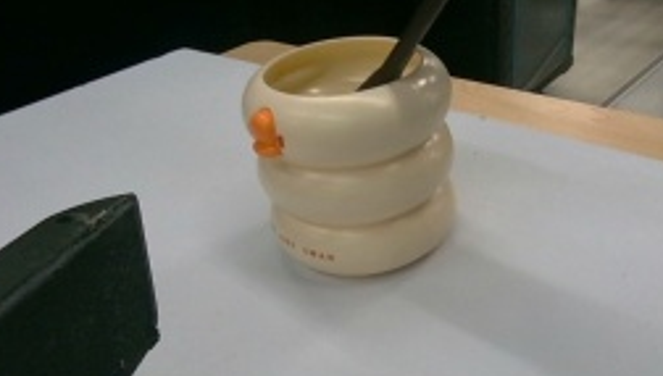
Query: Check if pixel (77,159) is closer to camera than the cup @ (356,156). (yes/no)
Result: No
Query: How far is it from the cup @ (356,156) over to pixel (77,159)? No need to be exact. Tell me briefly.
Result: It comes to 0.3 m.
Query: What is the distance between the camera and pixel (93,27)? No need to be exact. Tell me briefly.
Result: 1.3 m or so.
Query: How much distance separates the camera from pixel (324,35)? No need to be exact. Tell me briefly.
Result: That's 1.6 m.
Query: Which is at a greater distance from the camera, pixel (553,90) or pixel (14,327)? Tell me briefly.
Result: Farther: pixel (553,90)
